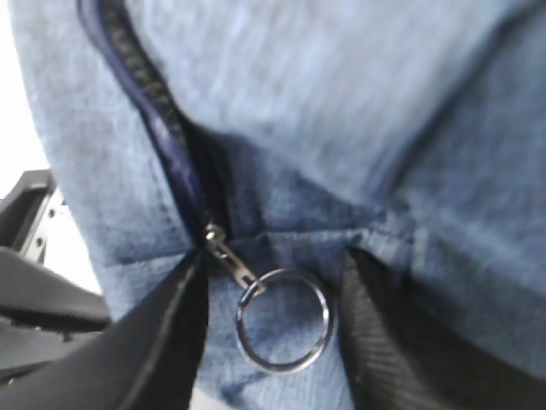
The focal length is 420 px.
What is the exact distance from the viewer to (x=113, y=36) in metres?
0.086

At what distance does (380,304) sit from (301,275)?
26mm

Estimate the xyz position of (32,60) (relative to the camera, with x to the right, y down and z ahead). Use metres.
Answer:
(-0.050, -0.027, 0.087)

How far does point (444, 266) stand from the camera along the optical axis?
0.297 ft

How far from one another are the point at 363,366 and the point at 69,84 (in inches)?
3.44

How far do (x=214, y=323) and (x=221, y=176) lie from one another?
0.137 ft

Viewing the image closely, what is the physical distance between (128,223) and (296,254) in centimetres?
4.2

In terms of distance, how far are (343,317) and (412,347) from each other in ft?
0.115

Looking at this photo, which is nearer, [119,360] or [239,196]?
[119,360]

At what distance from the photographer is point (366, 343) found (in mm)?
87

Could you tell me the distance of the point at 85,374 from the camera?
0.064m

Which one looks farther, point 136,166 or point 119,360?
point 136,166

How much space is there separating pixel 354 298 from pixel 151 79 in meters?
0.066

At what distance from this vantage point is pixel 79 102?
92 mm

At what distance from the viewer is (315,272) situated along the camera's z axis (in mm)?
108

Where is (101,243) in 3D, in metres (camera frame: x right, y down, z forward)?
(-0.043, 0.013, 0.104)

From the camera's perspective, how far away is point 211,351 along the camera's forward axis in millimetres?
116

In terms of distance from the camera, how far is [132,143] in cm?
9.5

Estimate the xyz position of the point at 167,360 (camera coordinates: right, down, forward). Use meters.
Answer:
(-0.019, 0.030, 0.075)

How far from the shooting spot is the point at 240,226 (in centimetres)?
10.5
